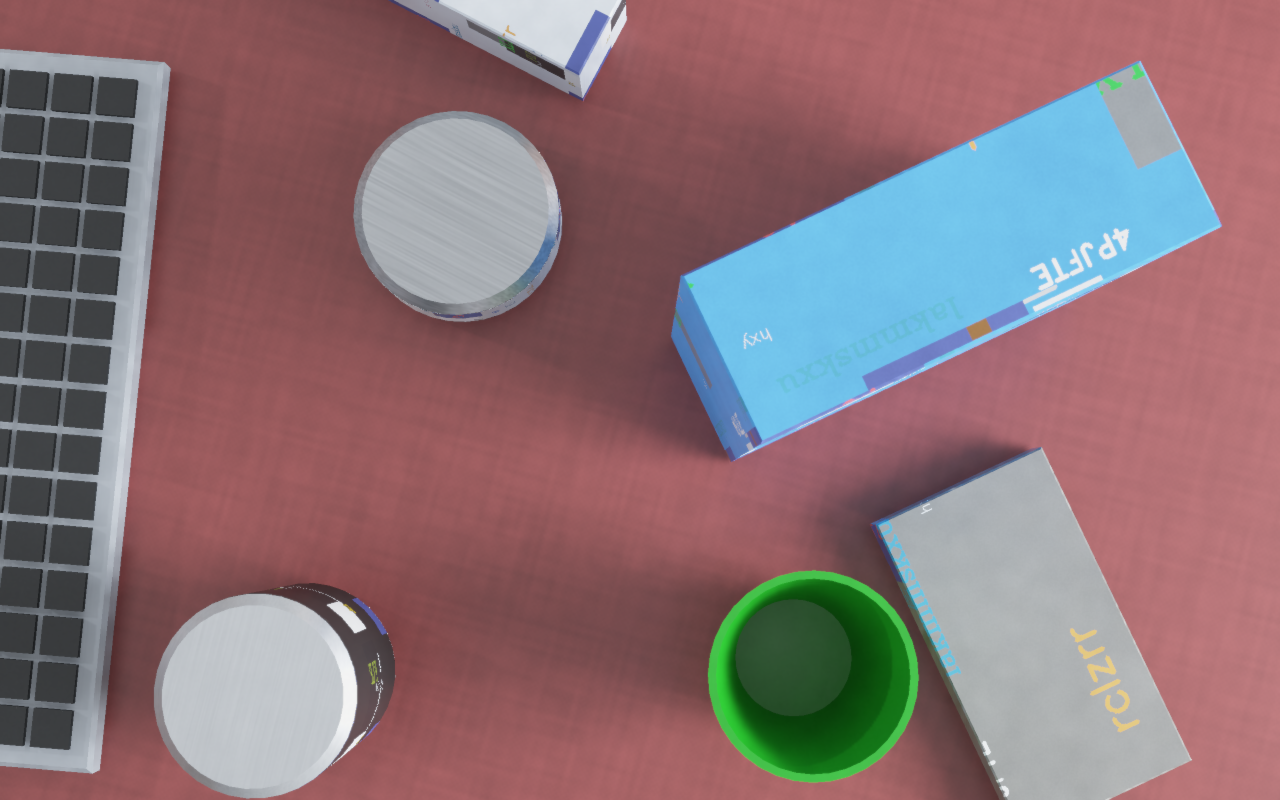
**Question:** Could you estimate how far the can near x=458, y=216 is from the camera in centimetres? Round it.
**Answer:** 73

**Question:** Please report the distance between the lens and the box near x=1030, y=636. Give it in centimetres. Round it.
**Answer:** 73

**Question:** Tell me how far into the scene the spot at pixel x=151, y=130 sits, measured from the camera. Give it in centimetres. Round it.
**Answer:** 75

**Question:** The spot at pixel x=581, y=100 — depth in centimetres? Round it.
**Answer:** 77

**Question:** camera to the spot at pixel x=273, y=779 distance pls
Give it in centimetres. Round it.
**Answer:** 64

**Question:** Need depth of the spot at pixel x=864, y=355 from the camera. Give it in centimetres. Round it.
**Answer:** 56

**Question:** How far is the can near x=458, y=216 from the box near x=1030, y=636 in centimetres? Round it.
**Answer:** 29

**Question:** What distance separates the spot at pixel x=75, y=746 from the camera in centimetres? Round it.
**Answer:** 74

